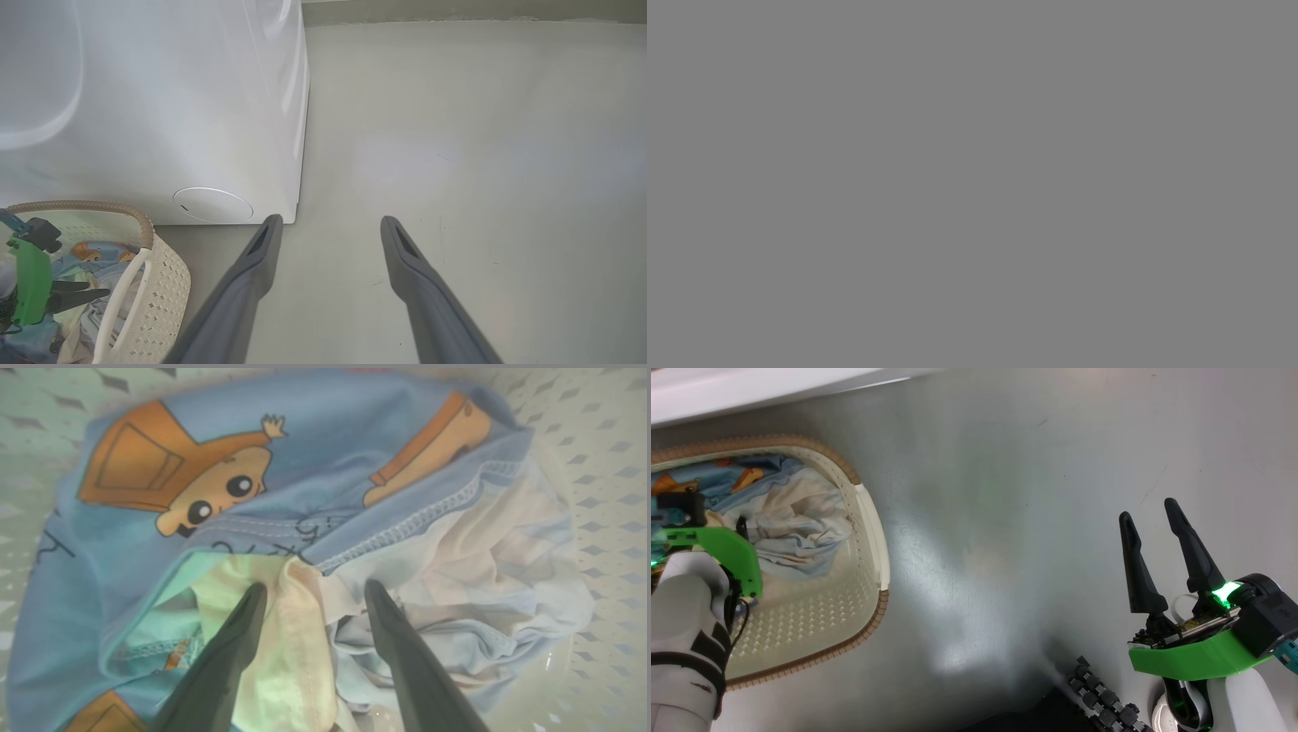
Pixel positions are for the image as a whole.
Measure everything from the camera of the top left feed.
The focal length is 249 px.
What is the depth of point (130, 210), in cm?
28.0
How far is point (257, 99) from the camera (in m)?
0.205
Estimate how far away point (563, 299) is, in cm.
30.5
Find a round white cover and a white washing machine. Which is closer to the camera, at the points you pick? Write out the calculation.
Round white cover: pixel (213, 205), depth ≈ 33.8 cm
White washing machine: pixel (177, 101), depth ≈ 19.8 cm
Depths: 19.8 < 33.8
Closer: white washing machine
